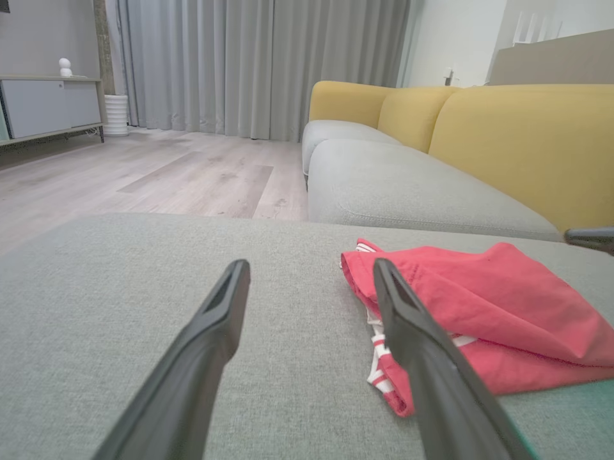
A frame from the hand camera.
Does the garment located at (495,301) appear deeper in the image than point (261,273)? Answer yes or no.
no

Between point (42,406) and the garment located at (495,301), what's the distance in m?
~0.33 metres

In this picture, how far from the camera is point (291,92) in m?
~3.44 metres

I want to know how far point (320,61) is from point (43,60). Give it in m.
~2.40 metres

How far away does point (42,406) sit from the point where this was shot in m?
~0.18 metres

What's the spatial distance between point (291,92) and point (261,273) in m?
~3.48 metres

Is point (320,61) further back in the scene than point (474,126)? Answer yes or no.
yes

